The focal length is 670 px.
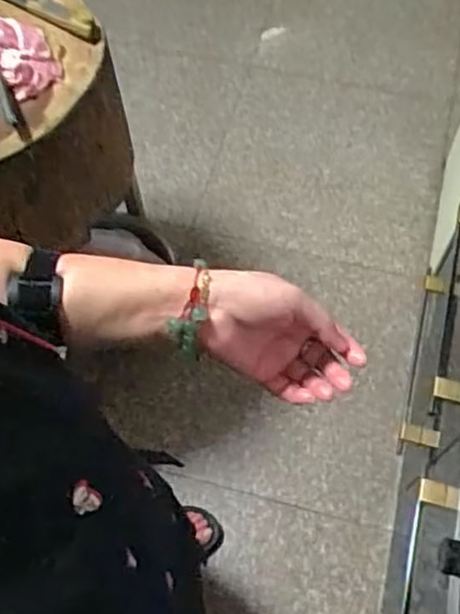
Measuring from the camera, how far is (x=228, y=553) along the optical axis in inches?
54.09

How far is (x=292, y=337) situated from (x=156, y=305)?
0.116 metres

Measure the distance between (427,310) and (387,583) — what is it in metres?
0.594

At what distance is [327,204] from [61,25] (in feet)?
3.247

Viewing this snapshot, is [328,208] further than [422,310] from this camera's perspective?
Yes

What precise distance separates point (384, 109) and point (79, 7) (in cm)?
115.3

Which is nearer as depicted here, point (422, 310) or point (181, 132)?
point (422, 310)

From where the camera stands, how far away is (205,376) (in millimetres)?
1546

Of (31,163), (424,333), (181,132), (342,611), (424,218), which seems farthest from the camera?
(181,132)

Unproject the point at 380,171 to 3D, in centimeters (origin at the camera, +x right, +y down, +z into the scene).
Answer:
(40.7, -36.8, 179.0)

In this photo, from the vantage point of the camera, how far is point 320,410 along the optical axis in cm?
150.2

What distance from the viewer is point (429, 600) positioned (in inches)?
51.06

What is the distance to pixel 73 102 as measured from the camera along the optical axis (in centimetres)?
88.1

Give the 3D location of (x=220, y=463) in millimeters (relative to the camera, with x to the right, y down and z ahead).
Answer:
(-20, 335, 1454)

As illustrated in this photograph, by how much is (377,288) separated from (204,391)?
0.491 meters

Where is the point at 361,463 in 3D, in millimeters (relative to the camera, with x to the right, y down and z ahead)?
(281, 334, 1442)

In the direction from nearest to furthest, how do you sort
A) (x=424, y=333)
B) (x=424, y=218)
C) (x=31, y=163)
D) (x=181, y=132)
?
(x=31, y=163)
(x=424, y=333)
(x=424, y=218)
(x=181, y=132)

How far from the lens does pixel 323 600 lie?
1.331 metres

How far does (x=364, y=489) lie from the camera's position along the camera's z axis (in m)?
1.413

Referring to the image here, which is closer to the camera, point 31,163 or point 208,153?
point 31,163

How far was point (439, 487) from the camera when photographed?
94.0 centimetres

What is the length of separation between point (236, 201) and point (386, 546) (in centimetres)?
92.8

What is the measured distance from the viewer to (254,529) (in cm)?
138.7
